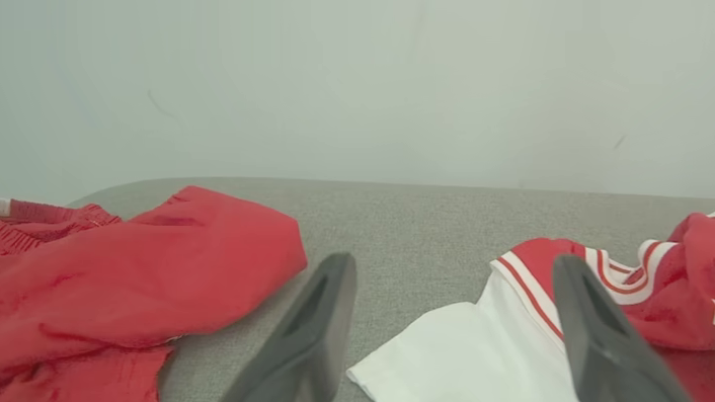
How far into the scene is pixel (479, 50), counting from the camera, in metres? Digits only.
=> 0.570
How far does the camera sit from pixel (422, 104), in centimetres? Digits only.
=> 60.6
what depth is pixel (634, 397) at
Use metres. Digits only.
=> 0.066
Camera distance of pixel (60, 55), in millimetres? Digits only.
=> 635
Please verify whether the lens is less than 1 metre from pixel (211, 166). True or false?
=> true
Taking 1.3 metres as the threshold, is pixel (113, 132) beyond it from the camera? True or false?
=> false
